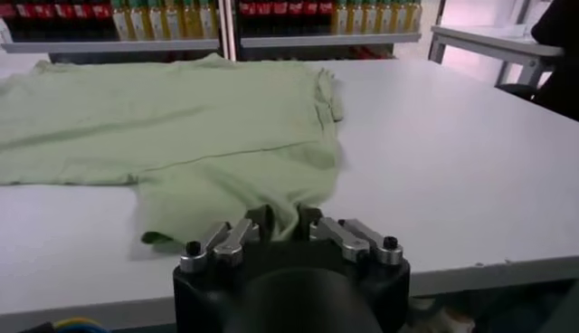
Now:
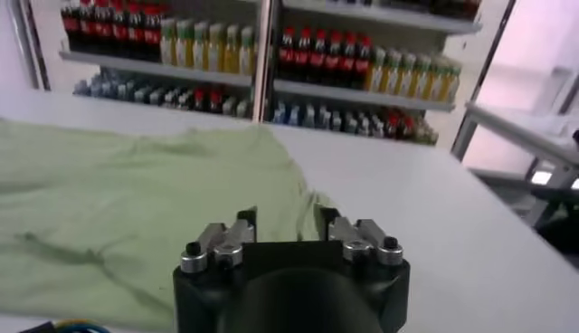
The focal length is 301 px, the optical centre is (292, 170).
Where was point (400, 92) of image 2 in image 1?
[367, 29]
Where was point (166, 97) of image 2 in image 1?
hidden
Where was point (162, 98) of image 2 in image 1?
hidden
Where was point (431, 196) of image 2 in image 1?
[422, 94]
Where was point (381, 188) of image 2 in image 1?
[376, 95]
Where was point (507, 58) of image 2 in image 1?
out of view
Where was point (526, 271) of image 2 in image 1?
[518, 130]
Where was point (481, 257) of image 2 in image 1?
[479, 127]
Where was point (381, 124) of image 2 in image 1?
hidden
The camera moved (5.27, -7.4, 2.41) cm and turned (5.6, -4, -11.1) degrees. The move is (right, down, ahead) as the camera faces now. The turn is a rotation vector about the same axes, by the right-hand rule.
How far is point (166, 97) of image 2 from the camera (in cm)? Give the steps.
In image 1: hidden, so can't triangulate
Estimated depth ≈ 145.5 cm
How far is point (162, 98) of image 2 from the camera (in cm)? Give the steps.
In image 1: hidden, so can't triangulate
Estimated depth ≈ 150.4 cm
